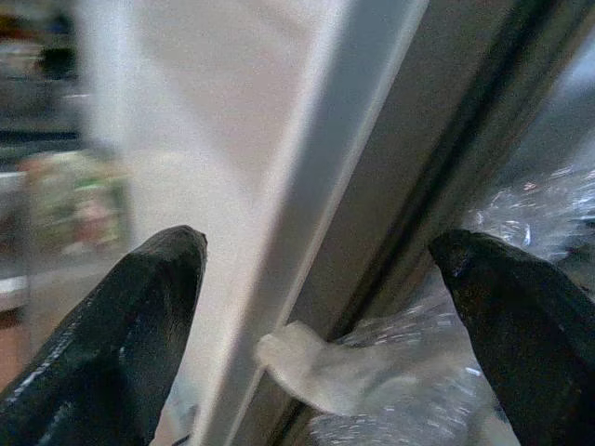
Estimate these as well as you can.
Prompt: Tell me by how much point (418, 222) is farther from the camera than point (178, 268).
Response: 5 cm

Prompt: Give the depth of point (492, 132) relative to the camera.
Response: 10 cm

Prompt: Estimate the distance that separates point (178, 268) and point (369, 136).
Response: 7 cm

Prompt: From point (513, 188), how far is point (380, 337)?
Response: 7 cm

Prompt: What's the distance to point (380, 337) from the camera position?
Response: 13 cm

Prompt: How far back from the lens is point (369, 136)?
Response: 11 cm

